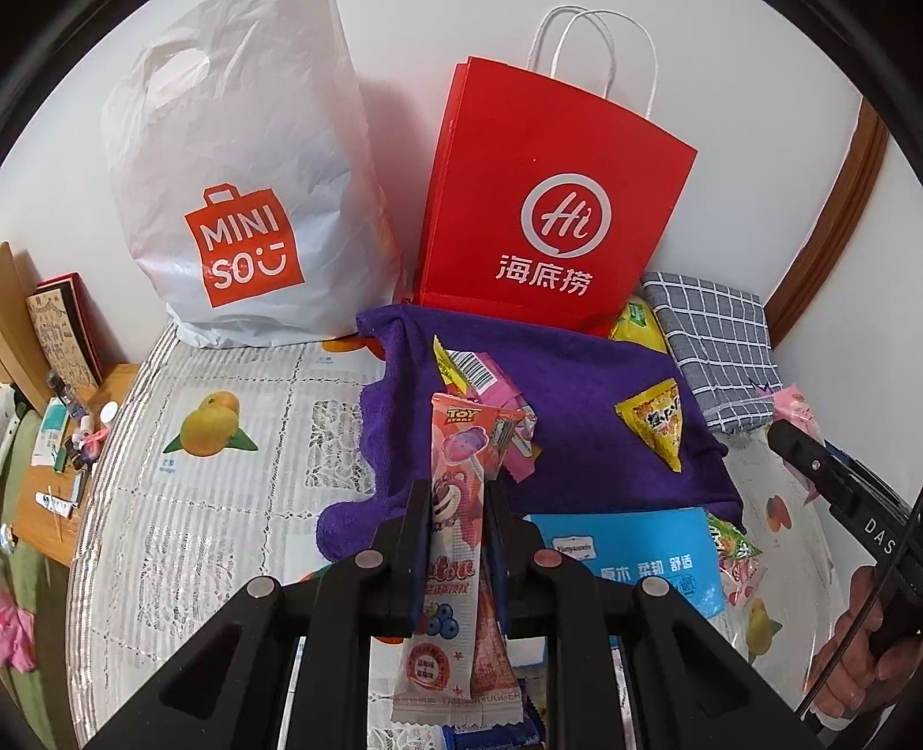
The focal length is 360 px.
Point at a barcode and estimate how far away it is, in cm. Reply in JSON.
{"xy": [469, 366], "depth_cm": 22.9}
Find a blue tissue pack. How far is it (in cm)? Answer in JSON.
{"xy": [671, 545], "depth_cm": 18.4}
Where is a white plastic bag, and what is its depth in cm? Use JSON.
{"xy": [251, 204], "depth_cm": 19.2}
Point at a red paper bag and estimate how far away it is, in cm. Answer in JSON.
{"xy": [555, 188], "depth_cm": 24.5}
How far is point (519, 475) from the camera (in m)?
0.20
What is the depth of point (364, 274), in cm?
28.2
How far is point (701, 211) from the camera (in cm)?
35.2
